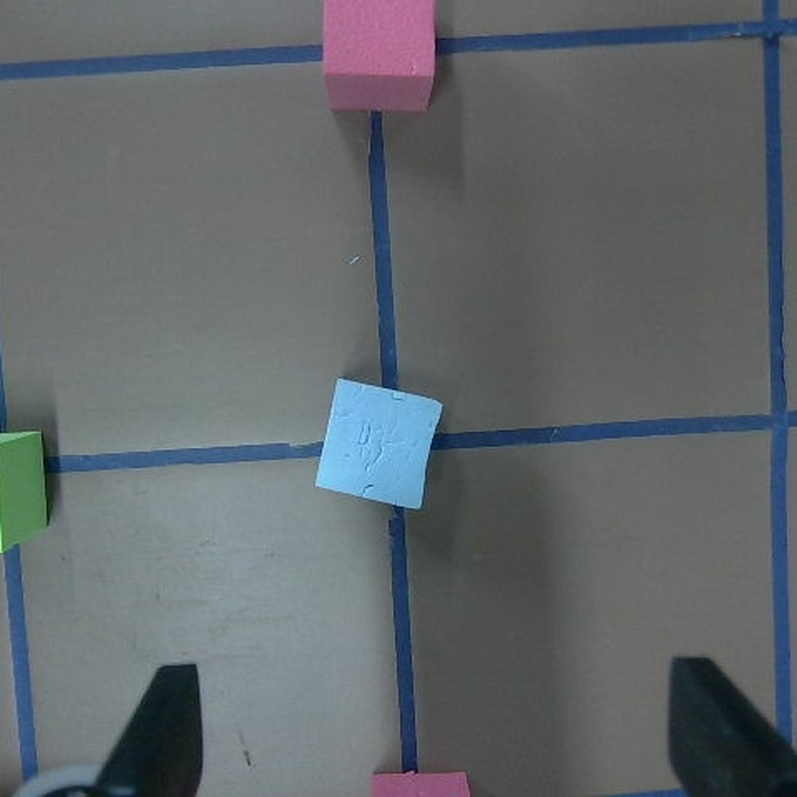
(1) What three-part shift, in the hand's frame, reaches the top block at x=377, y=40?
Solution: Left by 0.010 m, up by 0.217 m, forward by 0.268 m
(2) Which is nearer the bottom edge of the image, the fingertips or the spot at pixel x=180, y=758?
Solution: The spot at pixel x=180, y=758
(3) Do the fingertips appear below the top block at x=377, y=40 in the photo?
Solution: Yes
